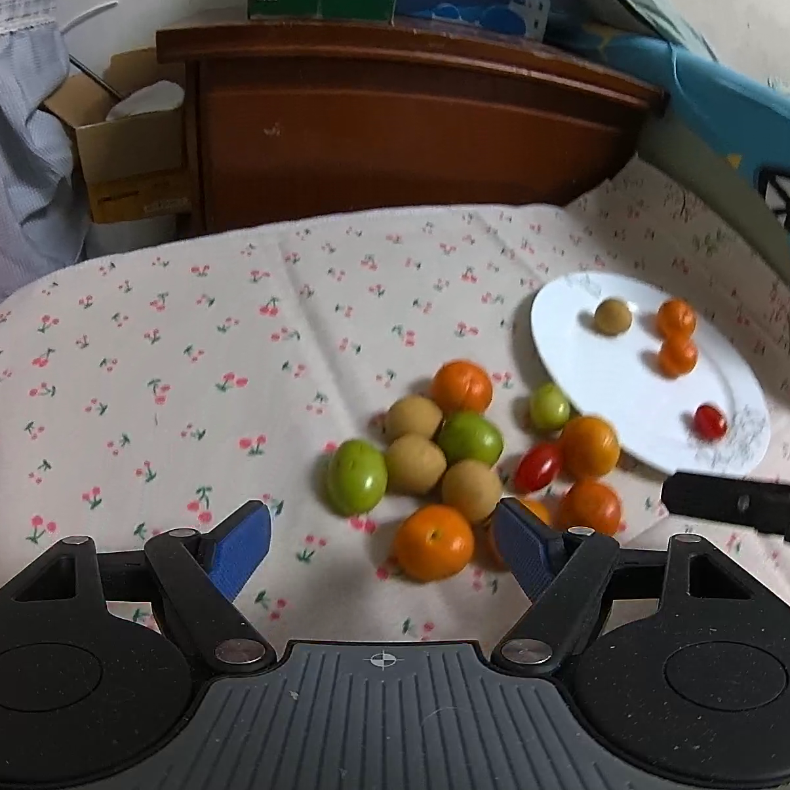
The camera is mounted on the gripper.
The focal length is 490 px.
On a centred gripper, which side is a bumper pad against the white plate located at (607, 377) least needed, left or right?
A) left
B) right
A
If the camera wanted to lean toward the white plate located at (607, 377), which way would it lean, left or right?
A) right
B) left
A
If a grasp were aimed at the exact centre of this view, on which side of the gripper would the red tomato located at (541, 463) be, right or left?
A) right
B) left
A
